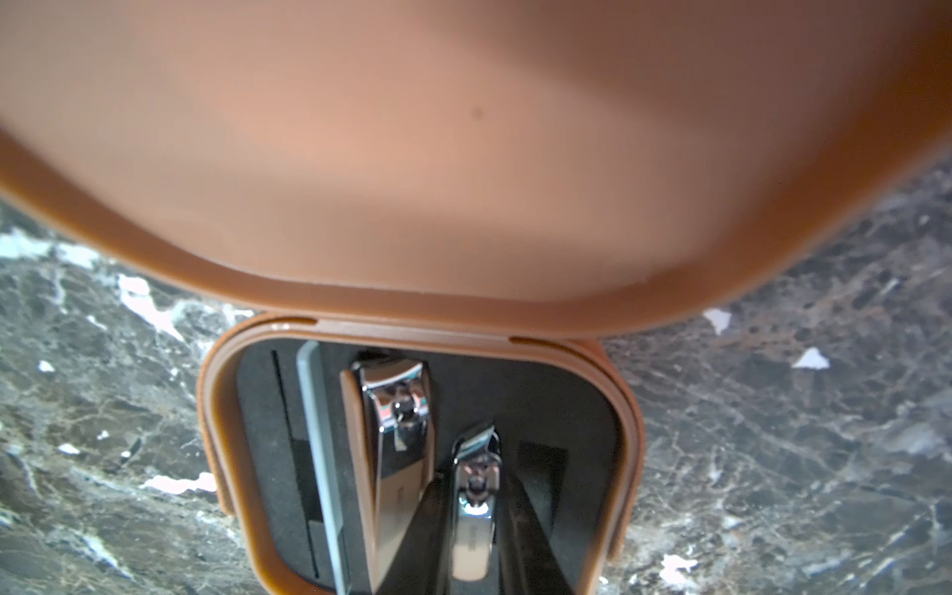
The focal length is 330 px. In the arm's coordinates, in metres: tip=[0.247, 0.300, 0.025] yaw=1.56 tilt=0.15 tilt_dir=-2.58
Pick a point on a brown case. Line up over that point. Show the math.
Brown case: pixel (630, 437)
Spot straight below the gripper: (473, 495)
Error right in the image ≈ 0.038 m
Error up in the image ≈ 0.027 m
Image right, in the arm's axes = (cos(yaw), sin(yaw)) = (cos(1.56), sin(1.56)) = (0.011, 1.000)
Image up, in the arm's axes = (-sin(yaw), cos(yaw)) = (-1.000, 0.011)
Move = error right × image right + error up × image up = 0.038 × (0.011, 1.000) + 0.027 × (-1.000, 0.011) = (-0.027, 0.038) m
Target = tip + move = (0.247, 0.300) + (-0.027, 0.038) = (0.220, 0.338) m
Length of the move = √((-0.027)² + 0.038²) = 0.047 m
Lined up already (within 0.02 m)? 0.047 ≥ 0.02, so no
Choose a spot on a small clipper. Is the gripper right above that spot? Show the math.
Small clipper: pixel (473, 509)
Spot straight below the gripper: (473, 495)
Error right in the image ≈ 0.001 m
Error up in the image ≈ 0.004 m
Image right, in the arm's axes = (cos(yaw), sin(yaw)) = (cos(1.56), sin(1.56)) = (0.011, 1.000)
Image up, in the arm's axes = (-sin(yaw), cos(yaw)) = (-1.000, 0.011)
Move = error right × image right + error up × image up = 0.001 × (0.011, 1.000) + 0.004 × (-1.000, 0.011) = (-0.004, 0.001) m
Target = tip + move = (0.247, 0.300) + (-0.004, 0.001) = (0.243, 0.301) m
Length of the move = √((-0.004)² + 0.001²) = 0.004 m
Lined up (within 0.02 m)? 0.004 < 0.02, so yes
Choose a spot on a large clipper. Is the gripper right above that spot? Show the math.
Large clipper: pixel (396, 444)
Spot straight below the gripper: (473, 495)
Error right in the image ≈ -0.018 m
Error up in the image ≈ 0.023 m
Image right, in the arm's axes = (cos(yaw), sin(yaw)) = (cos(1.56), sin(1.56)) = (0.011, 1.000)
Image up, in the arm's axes = (-sin(yaw), cos(yaw)) = (-1.000, 0.011)
Move = error right × image right + error up × image up = -0.018 × (0.011, 1.000) + 0.023 × (-1.000, 0.011) = (-0.023, -0.018) m
Target = tip + move = (0.247, 0.300) + (-0.023, -0.018) = (0.224, 0.282) m
Length of the move = √((-0.023)² + (-0.018)²) = 0.029 m
Lined up (within 0.02 m)? 0.029 ≥ 0.02, so no
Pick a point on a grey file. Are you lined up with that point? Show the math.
Grey file: pixel (319, 437)
Spot straight below the gripper: (473, 495)
Error right in the image ≈ -0.039 m
Error up in the image ≈ 0.021 m
Image right, in the arm's axes = (cos(yaw), sin(yaw)) = (cos(1.56), sin(1.56)) = (0.011, 1.000)
Image up, in the arm's axes = (-sin(yaw), cos(yaw)) = (-1.000, 0.011)
Move = error right × image right + error up × image up = -0.039 × (0.011, 1.000) + 0.021 × (-1.000, 0.011) = (-0.021, -0.039) m
Target = tip + move = (0.247, 0.300) + (-0.021, -0.039) = (0.226, 0.261) m
Length of the move = √((-0.021)² + (-0.039)²) = 0.044 m
Lined up (within 0.02 m)? 0.044 ≥ 0.02, so no
